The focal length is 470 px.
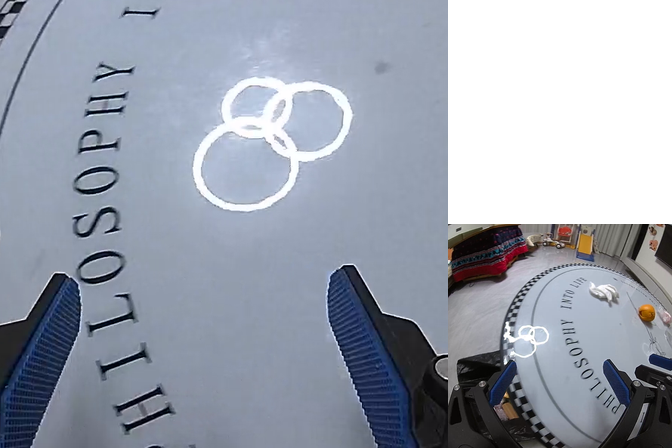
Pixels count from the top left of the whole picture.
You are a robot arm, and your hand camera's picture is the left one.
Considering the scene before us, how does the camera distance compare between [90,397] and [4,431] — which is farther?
[90,397]

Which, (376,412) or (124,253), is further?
(124,253)

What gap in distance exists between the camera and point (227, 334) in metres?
0.18

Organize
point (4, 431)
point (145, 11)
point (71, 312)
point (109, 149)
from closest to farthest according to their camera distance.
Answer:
point (4, 431), point (71, 312), point (109, 149), point (145, 11)

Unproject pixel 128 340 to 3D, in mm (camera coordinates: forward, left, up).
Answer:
(189, 40, -50)

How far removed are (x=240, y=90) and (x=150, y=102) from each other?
0.05 metres

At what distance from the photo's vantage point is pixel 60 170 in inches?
8.95

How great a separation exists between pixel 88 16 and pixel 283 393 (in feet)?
0.80

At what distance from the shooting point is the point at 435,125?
0.613 ft

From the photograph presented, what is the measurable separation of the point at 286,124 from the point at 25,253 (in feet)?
0.46

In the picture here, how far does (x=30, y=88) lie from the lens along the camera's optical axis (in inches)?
10.01

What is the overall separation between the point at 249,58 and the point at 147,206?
90 mm

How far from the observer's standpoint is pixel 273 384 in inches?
6.71

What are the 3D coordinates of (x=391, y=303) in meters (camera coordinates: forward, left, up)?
(0.169, -0.064, -0.032)

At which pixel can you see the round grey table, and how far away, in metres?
[280, 384], 0.170 metres

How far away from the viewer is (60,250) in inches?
8.34

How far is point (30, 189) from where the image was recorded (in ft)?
0.75

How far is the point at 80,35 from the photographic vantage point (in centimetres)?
25.9
